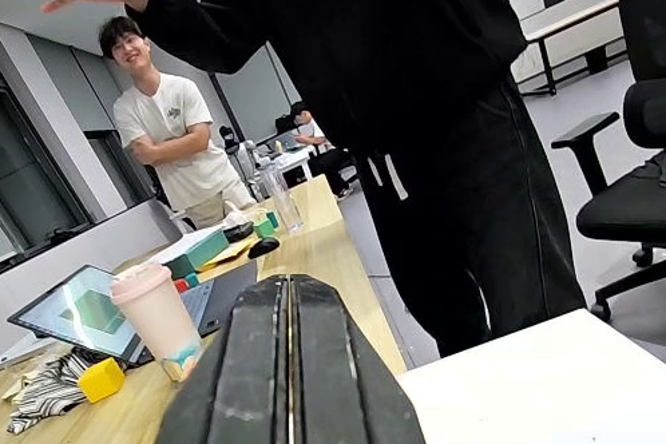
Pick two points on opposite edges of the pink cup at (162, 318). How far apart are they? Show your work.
Real size ≈ 7.6 cm
Edge pixels: (139, 335), (183, 303)
Size in the image = √((183 − 139)² + (335 − 303)²) = 54 px
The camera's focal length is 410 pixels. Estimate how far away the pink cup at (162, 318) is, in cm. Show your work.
Distance from the camera = focal length × real size ÷ size in the image = 410 × 7.6 ÷ 54 = 57.7 cm
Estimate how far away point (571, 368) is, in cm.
32.3
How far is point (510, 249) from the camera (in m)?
0.674
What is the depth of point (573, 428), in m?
0.279
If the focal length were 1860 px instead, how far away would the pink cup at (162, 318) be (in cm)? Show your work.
Distance from the camera = focal length × real size ÷ size in the image = 1860 × 7.6 ÷ 54 = 261.8 cm
